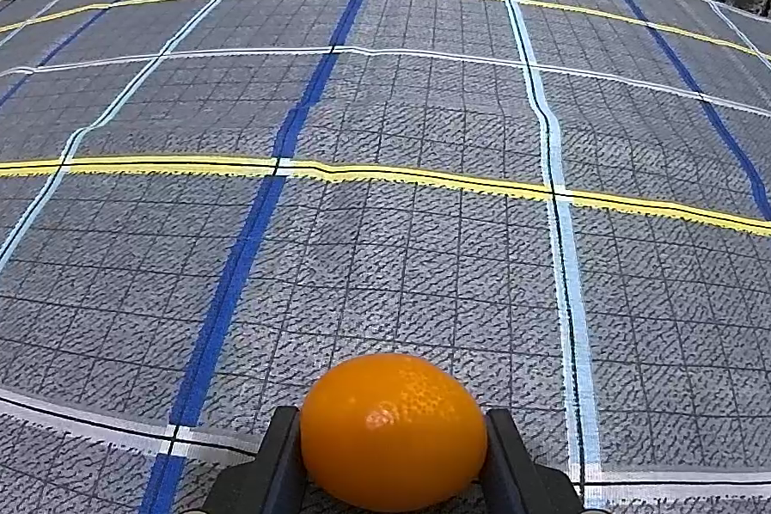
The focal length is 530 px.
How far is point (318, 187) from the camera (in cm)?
18.6
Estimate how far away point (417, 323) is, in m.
0.149
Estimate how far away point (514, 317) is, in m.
0.150
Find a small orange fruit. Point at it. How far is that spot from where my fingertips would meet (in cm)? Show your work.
Where the fingertips would meet: pixel (394, 436), depth: about 12.9 cm
Small orange fruit: pixel (391, 433), depth: about 9.7 cm
Forward = object depth - fingertip depth = 9.7 - 12.9 = -3.2 cm
Right of the fingertips: about -0.1 cm
Down from the fingertips: about -1.0 cm
Straight-line distance = sqrt(forward^2 + right^2 + down^2) = sqrt((-3.2)^2 + (-0.1)^2 + (-1.0)^2) = 3.4 cm
